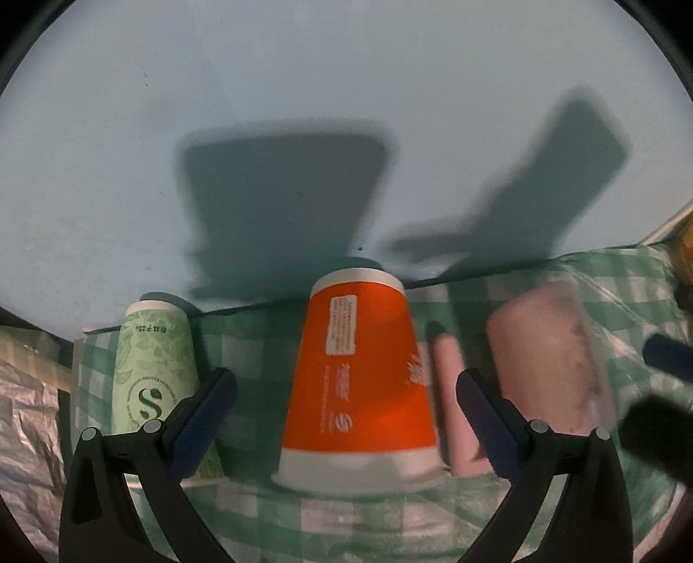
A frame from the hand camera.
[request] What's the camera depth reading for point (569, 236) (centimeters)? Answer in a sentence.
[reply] It's 15.7 centimetres away.
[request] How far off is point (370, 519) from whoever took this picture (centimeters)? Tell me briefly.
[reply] Roughly 12.1 centimetres from the viewpoint.
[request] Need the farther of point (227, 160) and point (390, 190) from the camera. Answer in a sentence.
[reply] It's point (390, 190).
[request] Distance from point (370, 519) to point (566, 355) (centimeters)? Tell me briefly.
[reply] 14.5 centimetres
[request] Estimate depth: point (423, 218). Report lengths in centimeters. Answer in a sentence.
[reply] It's about 13.4 centimetres away.
